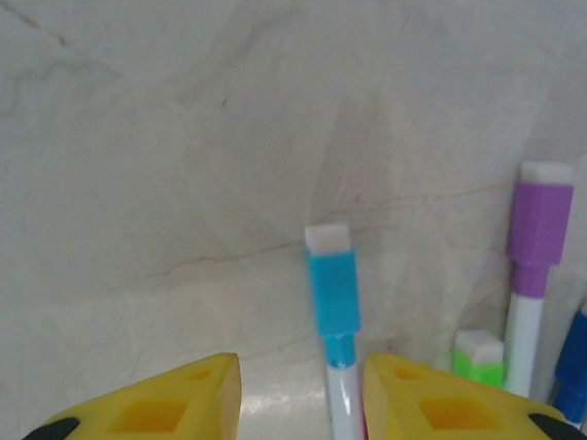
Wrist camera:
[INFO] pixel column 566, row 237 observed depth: 0.13 metres
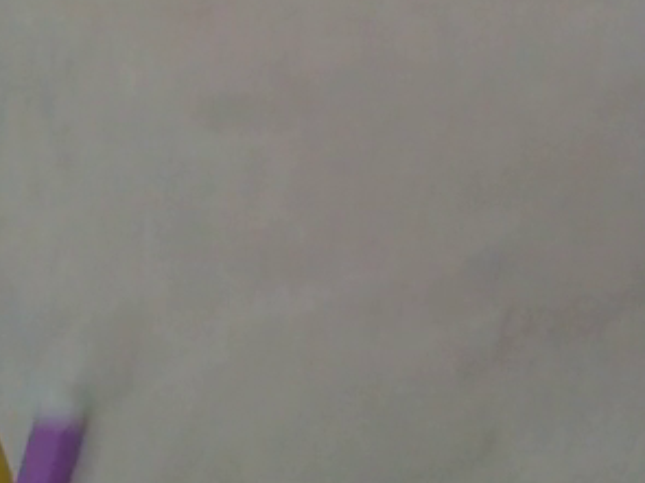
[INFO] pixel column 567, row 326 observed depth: 0.26 metres
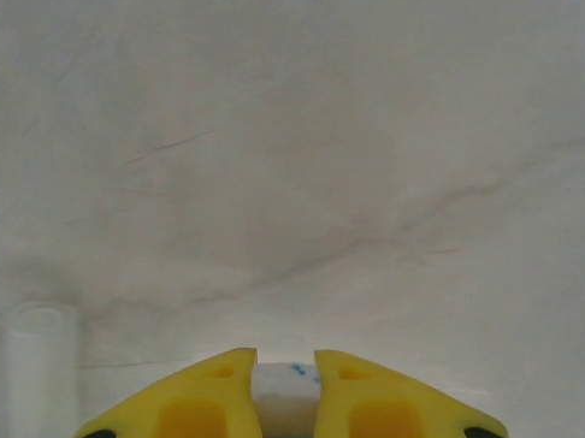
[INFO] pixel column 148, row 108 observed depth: 0.10 metres
